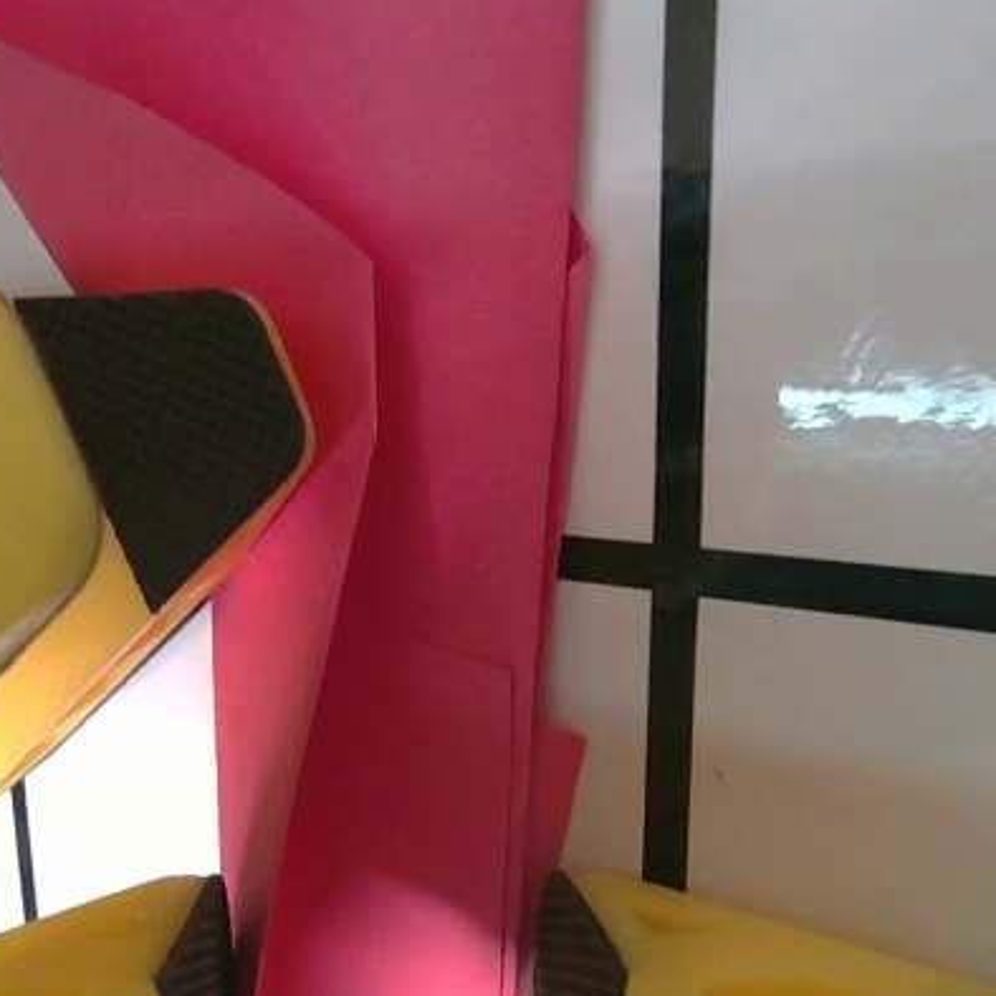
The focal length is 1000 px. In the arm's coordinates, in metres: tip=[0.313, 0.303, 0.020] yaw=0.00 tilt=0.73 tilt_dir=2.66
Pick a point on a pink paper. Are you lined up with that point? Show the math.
Pink paper: pixel (408, 393)
Going straight down, the gripper lands at: (419, 903)
Error right in the picture ≈ 0.000 m
Error up in the picture ≈ 0.049 m
Picture right, in the arm's axes = (cos(yaw), sin(yaw)) = (cos(0.00), sin(0.00)) = (1.000, 0.000)
Picture up, in the arm's axes = (-sin(yaw), cos(yaw)) = (0.000, 1.000)
Move = error right × picture right + error up × picture up = 0.000 × (1.000, 0.000) + 0.049 × (0.000, 1.000) = (0.000, 0.049) m
New position = tip + move = (0.313, 0.303) + (0.000, 0.049) = (0.313, 0.352) m
Distance to move = √(0.000² + 0.049²) = 0.049 m
Lined up (within 0.02 m)? 0.049 ≥ 0.02, so no
